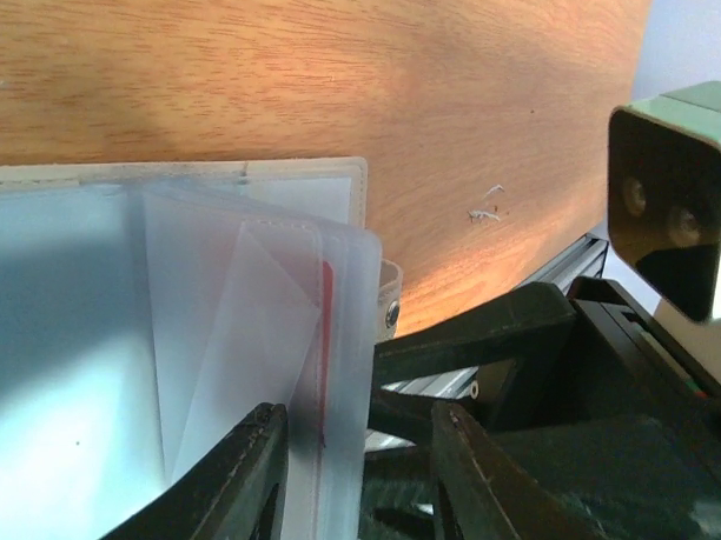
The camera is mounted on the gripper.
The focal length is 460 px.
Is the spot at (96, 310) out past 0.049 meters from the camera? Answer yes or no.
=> yes
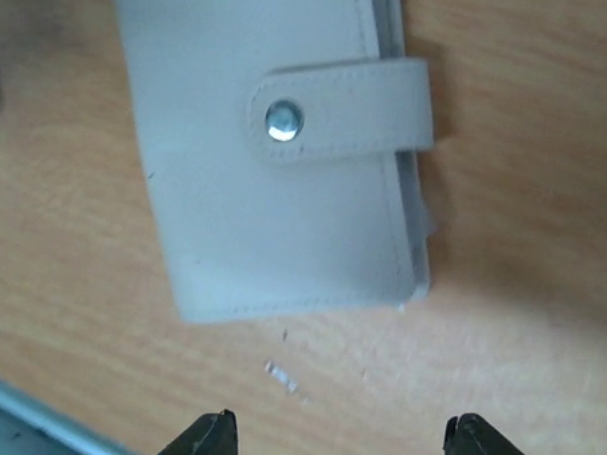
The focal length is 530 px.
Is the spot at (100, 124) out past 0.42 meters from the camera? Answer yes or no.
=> no
